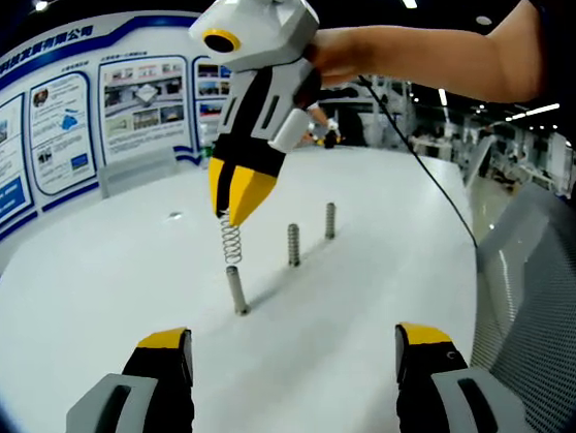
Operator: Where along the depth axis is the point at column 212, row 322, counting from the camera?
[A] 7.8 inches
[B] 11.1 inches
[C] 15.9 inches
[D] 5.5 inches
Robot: A
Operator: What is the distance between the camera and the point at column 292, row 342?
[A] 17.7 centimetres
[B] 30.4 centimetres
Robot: A
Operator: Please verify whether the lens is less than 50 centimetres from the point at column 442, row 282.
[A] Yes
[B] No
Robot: A
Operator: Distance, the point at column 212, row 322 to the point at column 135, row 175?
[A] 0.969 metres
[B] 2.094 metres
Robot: A
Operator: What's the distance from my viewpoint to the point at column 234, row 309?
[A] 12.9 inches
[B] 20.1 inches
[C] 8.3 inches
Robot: C
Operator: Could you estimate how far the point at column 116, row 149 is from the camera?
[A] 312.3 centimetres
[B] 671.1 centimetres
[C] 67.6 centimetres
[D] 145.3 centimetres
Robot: D
